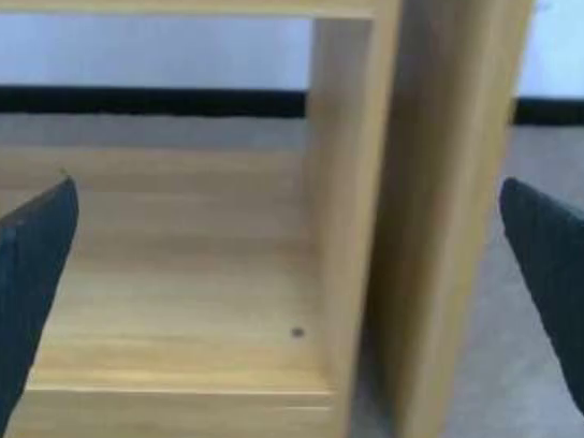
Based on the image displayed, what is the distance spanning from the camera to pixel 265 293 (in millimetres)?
662

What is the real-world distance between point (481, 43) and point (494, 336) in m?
0.499

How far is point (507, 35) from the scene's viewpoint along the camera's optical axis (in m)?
0.356

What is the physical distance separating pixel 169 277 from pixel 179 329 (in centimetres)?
7.1

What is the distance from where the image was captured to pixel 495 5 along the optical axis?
353mm

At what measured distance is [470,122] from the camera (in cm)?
39.6

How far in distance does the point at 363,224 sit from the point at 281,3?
0.169 m

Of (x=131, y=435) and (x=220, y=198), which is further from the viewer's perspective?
(x=220, y=198)

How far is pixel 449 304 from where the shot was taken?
1.577 ft

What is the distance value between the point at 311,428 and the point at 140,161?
42.3 centimetres

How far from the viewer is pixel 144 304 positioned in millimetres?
628

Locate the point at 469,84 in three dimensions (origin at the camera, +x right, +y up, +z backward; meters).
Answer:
(0.129, 0.075, -0.393)

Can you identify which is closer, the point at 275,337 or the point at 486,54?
the point at 486,54

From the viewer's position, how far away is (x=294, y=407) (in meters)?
0.572

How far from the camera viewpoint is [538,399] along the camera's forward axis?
2.389 ft

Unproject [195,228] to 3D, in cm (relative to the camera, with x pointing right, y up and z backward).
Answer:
(-13.7, -0.9, -73.0)

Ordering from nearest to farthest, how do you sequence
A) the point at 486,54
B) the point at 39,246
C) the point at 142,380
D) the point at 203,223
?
the point at 39,246 → the point at 486,54 → the point at 142,380 → the point at 203,223

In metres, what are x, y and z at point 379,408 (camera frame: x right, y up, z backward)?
(0.110, -0.181, -0.686)

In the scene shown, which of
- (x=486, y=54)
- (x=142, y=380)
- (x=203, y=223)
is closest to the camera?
(x=486, y=54)

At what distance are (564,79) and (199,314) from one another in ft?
2.979

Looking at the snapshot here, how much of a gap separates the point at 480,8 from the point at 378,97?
8.2 cm

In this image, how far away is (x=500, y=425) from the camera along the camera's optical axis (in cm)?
69.7

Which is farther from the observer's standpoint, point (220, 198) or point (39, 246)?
point (220, 198)
